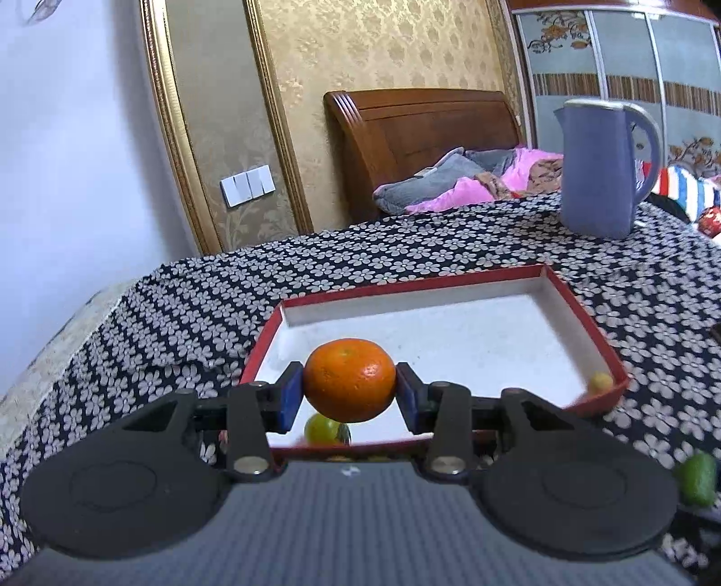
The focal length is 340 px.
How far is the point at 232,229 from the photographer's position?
99.1cm

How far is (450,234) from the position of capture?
22.08 inches

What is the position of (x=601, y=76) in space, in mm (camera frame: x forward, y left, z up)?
(2016, -2379, 1988)

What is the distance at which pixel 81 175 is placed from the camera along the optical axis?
68.6 cm

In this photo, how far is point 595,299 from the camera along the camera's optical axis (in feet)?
1.028

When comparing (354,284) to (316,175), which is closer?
(354,284)

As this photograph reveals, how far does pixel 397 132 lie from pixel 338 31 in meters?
0.525

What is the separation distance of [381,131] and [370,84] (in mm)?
268

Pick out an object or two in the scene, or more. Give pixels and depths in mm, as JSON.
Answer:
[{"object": "red box", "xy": [581, 310], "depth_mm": 268}, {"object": "wooden headboard", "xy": [418, 131], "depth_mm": 1415}, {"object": "small yellow fruit", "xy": [601, 382], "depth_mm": 201}, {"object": "green tomato", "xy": [322, 427], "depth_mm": 229}, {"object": "orange mandarin", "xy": [349, 380], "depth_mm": 120}]

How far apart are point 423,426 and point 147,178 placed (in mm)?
1046

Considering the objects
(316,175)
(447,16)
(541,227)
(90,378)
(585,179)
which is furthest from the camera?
(447,16)

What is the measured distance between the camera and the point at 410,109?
1386 millimetres

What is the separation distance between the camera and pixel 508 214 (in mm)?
592

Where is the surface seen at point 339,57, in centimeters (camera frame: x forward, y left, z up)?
(115.2, 4.2, 94.8)

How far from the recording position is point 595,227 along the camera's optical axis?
0.452 metres

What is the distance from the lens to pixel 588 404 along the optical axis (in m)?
0.187

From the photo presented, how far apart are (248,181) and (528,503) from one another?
1072mm

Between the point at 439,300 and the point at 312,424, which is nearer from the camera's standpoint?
the point at 312,424
